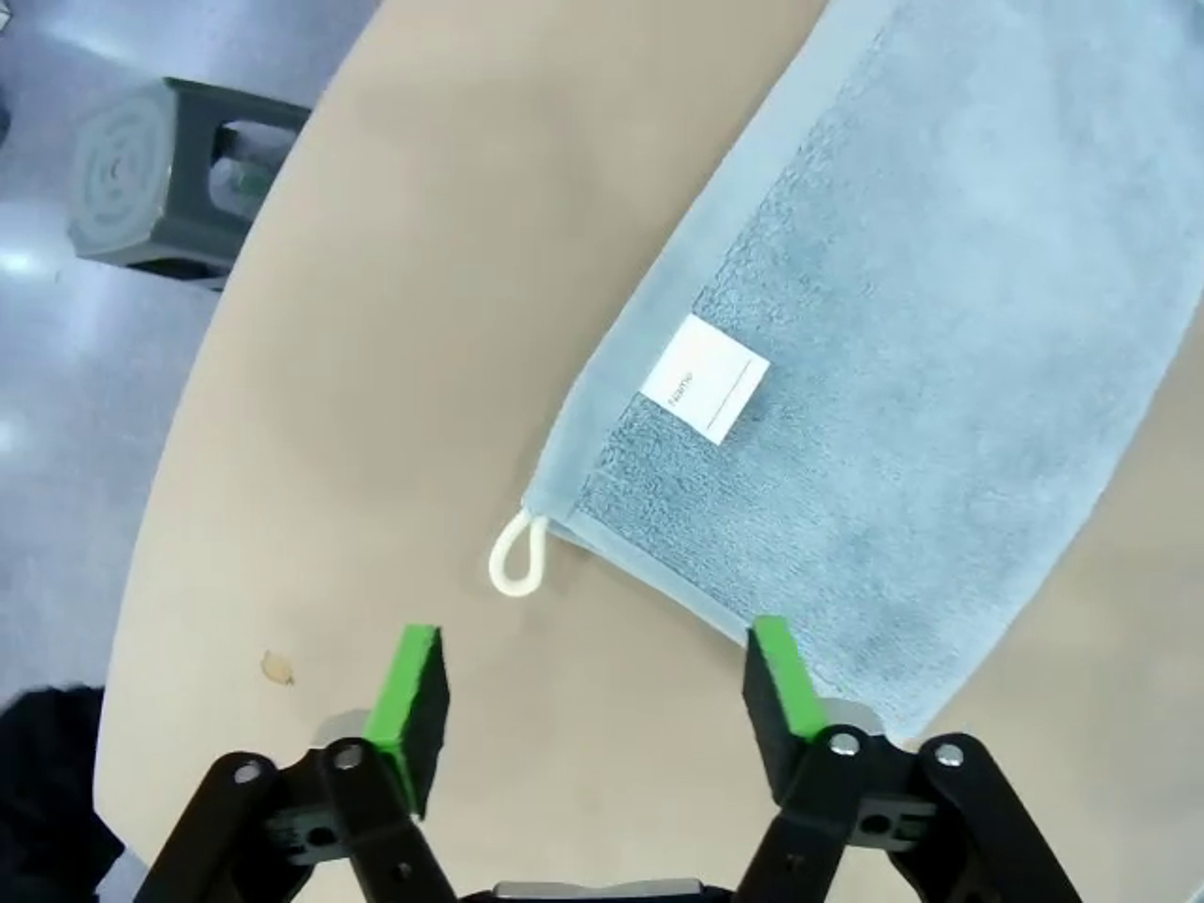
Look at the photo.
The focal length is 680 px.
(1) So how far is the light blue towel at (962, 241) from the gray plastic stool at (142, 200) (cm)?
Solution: 99.0
